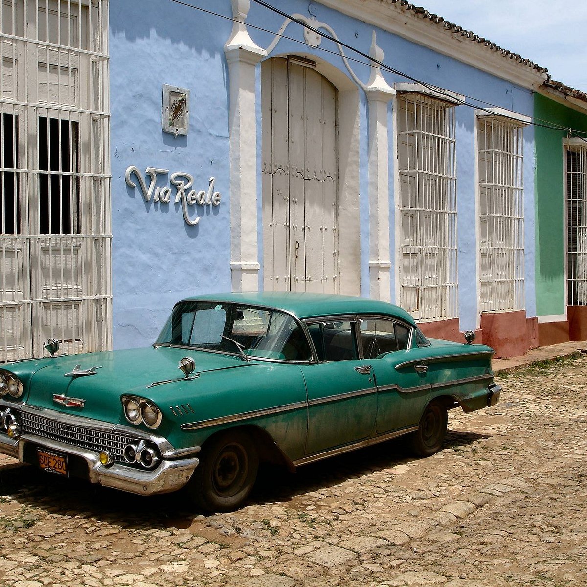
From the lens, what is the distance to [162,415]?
4059 millimetres

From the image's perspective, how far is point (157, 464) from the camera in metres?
4.03

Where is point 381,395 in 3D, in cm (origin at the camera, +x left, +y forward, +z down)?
(-64, 543, 73)

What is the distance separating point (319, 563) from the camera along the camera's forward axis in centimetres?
389

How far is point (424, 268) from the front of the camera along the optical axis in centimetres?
1132

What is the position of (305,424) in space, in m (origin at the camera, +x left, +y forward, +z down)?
(-0.08, 4.80, 0.84)

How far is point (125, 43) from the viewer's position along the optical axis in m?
7.29

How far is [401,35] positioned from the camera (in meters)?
10.9

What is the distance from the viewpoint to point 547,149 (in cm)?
1427

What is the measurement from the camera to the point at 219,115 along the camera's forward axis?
8203 mm

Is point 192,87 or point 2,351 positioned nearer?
point 2,351

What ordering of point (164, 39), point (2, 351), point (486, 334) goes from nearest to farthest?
point (2, 351) < point (164, 39) < point (486, 334)

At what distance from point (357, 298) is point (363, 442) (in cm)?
119

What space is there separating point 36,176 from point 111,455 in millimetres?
3404

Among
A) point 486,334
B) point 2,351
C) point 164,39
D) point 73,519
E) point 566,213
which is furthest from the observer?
point 566,213

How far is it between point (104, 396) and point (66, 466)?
1.46 feet

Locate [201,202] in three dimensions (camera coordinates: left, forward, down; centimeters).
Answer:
(98, 797, -97)

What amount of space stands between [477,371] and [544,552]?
251 centimetres

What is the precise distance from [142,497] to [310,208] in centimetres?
588

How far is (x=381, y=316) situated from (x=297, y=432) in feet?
4.72

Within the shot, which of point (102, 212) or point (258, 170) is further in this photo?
point (258, 170)

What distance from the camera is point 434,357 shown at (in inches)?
236
